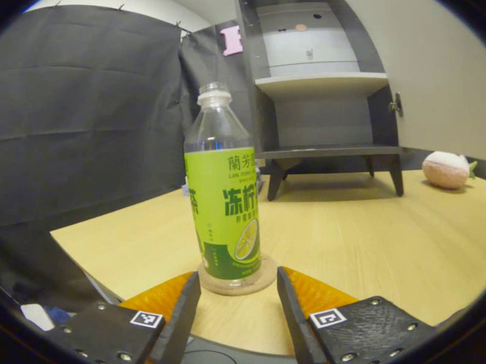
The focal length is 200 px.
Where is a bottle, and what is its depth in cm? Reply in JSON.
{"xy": [219, 146], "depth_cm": 14.4}
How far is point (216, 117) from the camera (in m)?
0.15
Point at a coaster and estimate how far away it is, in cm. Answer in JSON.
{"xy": [238, 287], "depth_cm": 15.8}
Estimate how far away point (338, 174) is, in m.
0.69
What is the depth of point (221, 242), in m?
0.15
